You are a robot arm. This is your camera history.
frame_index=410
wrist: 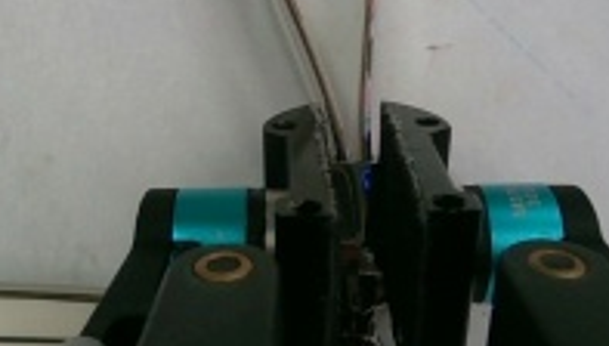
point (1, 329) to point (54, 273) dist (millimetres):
14
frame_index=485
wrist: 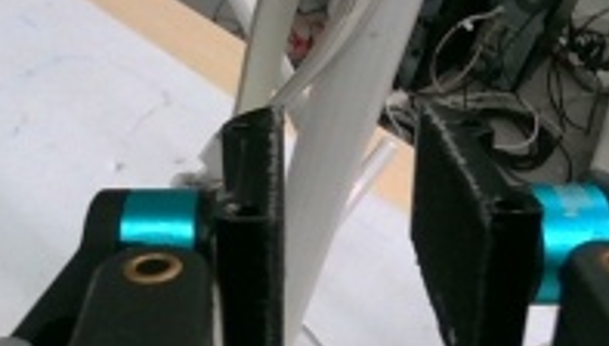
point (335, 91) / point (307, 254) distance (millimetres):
64
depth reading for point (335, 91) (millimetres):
171
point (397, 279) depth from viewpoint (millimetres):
332
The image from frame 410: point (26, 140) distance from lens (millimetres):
112
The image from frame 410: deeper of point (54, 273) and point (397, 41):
point (397, 41)
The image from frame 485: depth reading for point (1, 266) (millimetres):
293
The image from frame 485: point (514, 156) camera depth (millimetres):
1500
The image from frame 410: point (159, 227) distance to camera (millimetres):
78
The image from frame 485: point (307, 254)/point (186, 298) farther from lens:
point (307, 254)
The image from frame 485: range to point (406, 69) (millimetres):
1562
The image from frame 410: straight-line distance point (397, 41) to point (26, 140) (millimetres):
67
